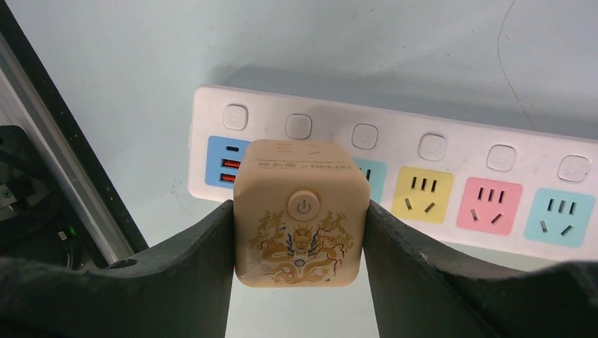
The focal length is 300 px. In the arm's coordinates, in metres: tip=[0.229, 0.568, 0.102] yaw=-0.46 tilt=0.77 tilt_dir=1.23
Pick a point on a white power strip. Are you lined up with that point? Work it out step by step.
White power strip: at (491, 186)
Where the gripper would land if lowered straight down: (300, 205)
Error right in the image ≈ 0.112 m
Error up in the image ≈ 0.002 m
Image right, in the arm's axes = (cos(yaw), sin(yaw)) = (cos(-0.46), sin(-0.46)) = (0.896, -0.444)
Image up, in the arm's axes = (-sin(yaw), cos(yaw)) = (0.444, 0.896)
Move = error right · image right + error up · image up = 0.112 · (0.896, -0.444) + 0.002 · (0.444, 0.896) = (0.101, -0.048) m
New position = tip + move = (0.229, 0.568) + (0.101, -0.048) = (0.330, 0.520) m
Length of the move = √(0.101² + (-0.048)²) = 0.112 m
Lined up (within 0.02 m)? 0.112 ≥ 0.02, so no
